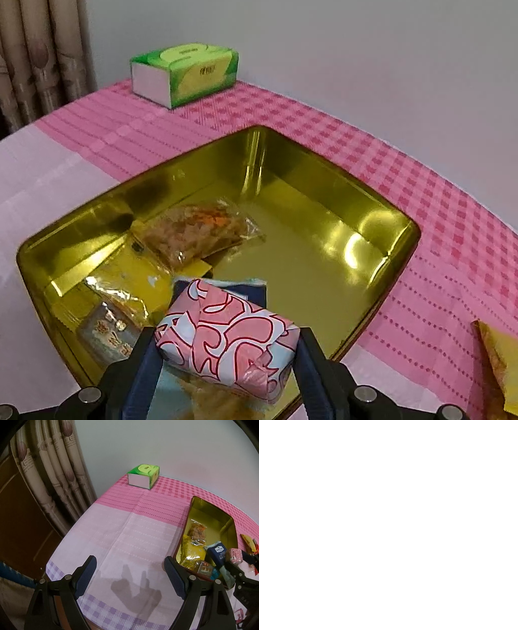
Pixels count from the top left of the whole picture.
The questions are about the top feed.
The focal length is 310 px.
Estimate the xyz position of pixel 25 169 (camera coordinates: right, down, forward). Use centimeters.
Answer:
(-25.9, -5.6, 27.8)

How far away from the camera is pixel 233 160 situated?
28.6 cm

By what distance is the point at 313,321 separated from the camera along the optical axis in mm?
202

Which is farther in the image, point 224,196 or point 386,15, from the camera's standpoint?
point 386,15

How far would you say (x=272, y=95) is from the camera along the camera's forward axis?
464 mm

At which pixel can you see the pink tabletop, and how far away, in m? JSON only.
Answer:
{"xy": [455, 266], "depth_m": 0.262}

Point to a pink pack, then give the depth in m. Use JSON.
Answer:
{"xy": [228, 345], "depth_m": 0.098}

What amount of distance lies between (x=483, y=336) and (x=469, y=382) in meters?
0.044

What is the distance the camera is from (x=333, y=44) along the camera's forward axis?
1.260ft

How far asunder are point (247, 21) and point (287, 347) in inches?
19.04

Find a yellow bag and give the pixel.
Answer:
(515,376)

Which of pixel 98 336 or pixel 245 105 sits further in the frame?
pixel 245 105

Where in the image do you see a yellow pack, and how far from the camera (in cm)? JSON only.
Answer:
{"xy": [126, 282], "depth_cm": 18.1}

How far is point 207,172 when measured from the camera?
0.876 feet

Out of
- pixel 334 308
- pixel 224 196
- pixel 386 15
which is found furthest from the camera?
pixel 386 15

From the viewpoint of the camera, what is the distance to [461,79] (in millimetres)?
304

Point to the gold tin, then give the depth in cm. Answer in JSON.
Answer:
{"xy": [379, 237], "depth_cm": 24.8}

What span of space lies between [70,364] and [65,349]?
12 mm

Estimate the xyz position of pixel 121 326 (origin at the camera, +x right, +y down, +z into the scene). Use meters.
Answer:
(-0.074, 0.062, 0.148)

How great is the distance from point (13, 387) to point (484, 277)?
16.52 inches

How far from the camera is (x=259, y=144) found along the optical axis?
29.1cm

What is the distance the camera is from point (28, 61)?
0.577 metres
